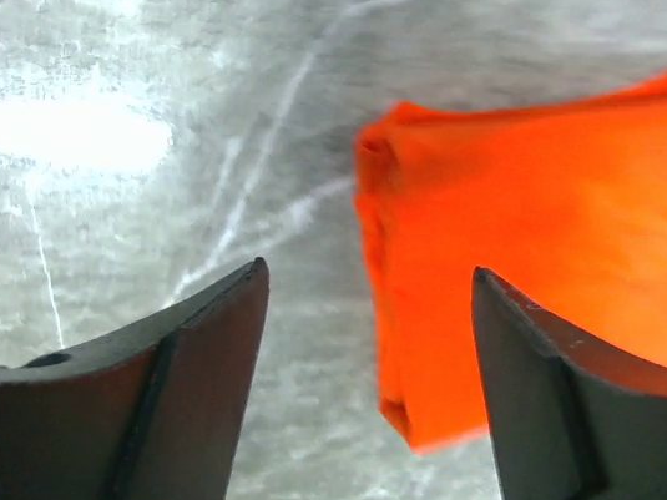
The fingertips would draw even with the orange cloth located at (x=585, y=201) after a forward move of 3.2 inches.
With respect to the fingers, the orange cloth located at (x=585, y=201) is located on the right.
